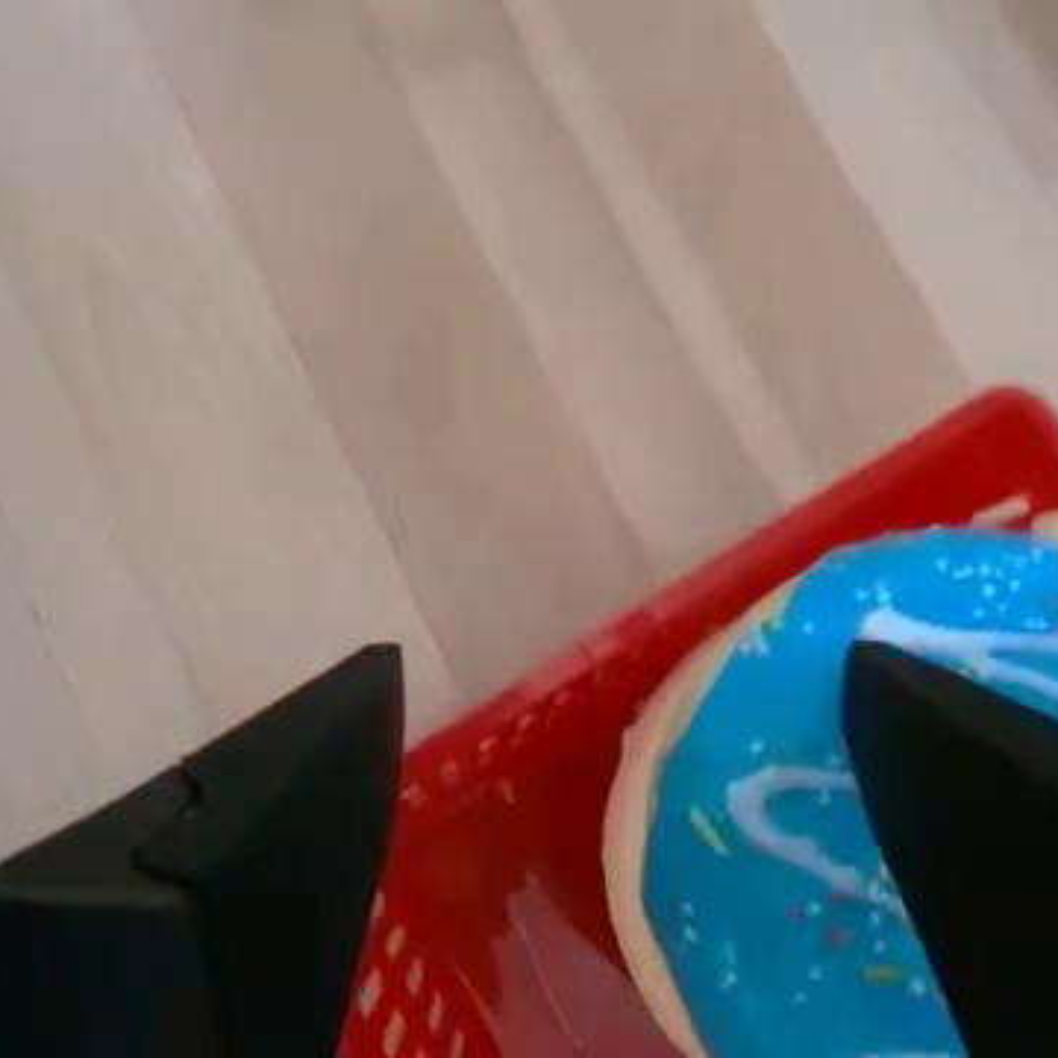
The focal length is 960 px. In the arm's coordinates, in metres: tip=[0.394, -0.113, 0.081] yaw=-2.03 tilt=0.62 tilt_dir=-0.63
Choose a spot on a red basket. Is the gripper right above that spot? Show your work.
Red basket: at (489, 853)
Where the gripper would land: (547, 716)
Offset right in the image ≈ -0.011 m
Offset up in the image ≈ -0.025 m
Image right, in the arm's axes = (cos(yaw), sin(yaw)) = (cos(-2.03), sin(-2.03)) = (-0.443, -0.896)
Image up, in the arm's axes = (-sin(yaw), cos(yaw)) = (0.896, -0.443)
Move = offset right × image right + offset up × image up = -0.011 × (-0.443, -0.896) + (-0.025) × (0.896, -0.443) = (-0.018, 0.021) m
Target = tip + move = (0.394, -0.113) + (-0.018, 0.021) = (0.376, -0.092) m
Length of the move = √((-0.018)² + 0.021²) = 0.028 m
Lined up (within 0.02 m)? 0.028 ≥ 0.02, so no
